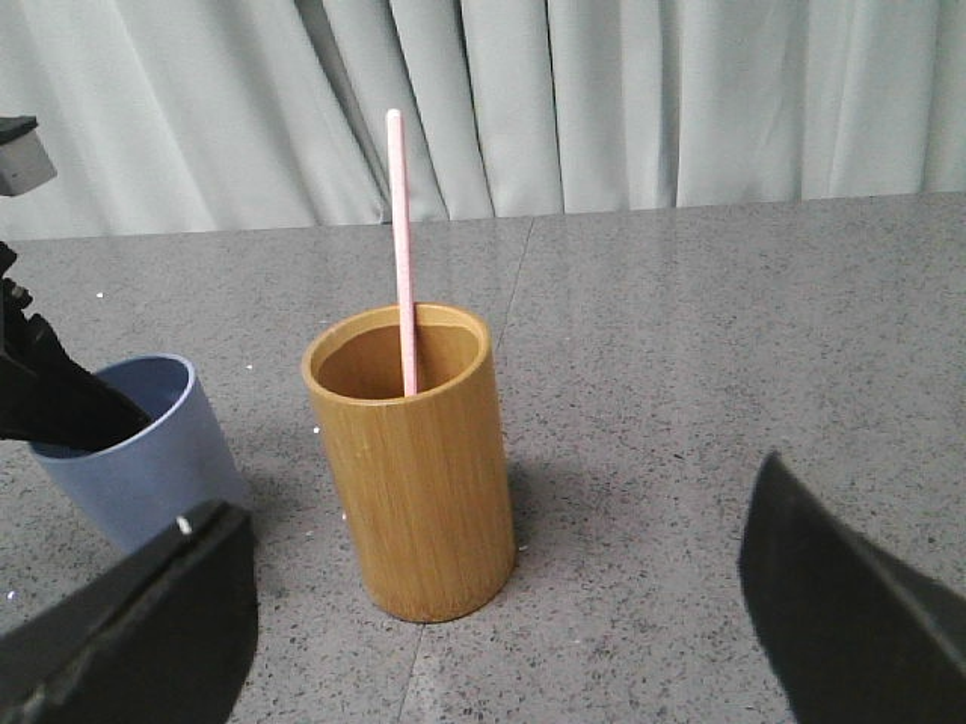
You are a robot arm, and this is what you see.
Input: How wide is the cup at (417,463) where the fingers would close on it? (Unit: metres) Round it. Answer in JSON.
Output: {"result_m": 0.08}
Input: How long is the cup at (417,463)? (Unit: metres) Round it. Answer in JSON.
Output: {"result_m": 0.15}
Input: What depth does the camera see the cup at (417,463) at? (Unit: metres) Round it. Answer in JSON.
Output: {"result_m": 0.30}
